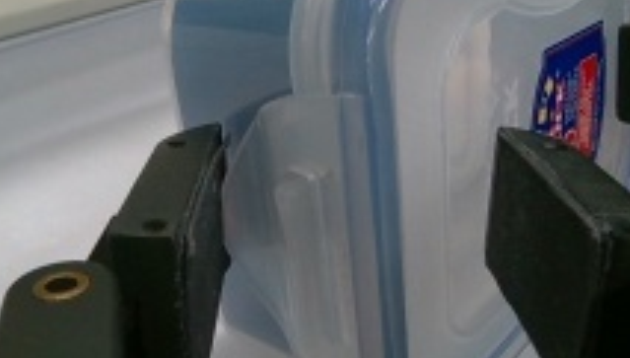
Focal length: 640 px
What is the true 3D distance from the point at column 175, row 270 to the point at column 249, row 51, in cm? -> approximately 5cm
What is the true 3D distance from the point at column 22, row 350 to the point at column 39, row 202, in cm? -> approximately 14cm
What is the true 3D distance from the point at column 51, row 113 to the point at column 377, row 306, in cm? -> approximately 15cm
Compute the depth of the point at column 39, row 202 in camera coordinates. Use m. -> approximately 0.19m
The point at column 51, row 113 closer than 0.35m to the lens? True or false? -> true
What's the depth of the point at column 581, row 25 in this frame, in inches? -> approximately 6in
